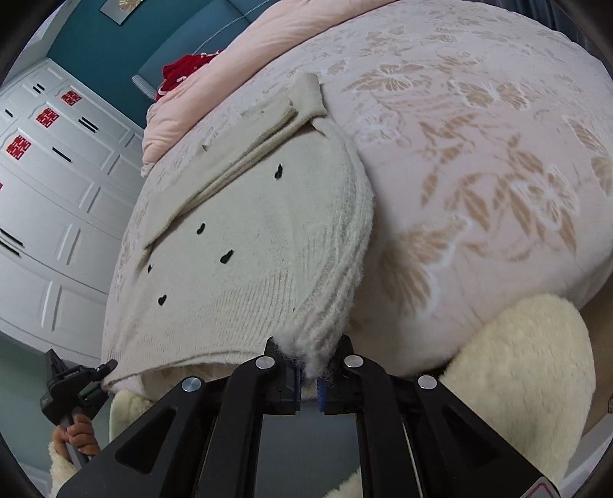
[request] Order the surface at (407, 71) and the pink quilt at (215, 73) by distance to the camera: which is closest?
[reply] surface at (407, 71)
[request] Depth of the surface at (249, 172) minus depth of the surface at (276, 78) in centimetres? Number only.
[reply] -22.1
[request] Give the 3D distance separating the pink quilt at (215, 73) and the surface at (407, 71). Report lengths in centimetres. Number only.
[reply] 86.0
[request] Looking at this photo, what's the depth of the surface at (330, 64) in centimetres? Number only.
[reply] 42.3
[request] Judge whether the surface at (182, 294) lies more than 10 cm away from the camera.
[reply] yes
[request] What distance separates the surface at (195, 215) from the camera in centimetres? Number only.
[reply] 38.2
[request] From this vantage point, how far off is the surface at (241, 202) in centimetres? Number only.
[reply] 30.9
